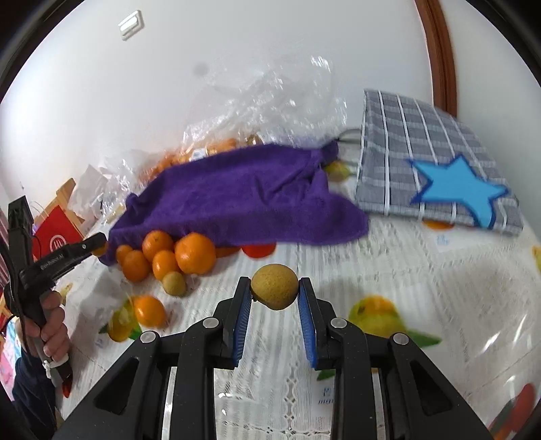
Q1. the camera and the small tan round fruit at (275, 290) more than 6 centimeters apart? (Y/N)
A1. Y

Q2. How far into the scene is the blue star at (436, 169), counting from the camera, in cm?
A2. That's 21 centimeters.

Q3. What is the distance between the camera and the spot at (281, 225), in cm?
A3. The depth is 20 centimeters.

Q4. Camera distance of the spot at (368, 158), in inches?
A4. Approximately 10 inches.

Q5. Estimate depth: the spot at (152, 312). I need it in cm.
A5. That's 16 centimeters.

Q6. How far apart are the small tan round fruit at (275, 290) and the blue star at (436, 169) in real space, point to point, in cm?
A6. Close to 27 centimeters.

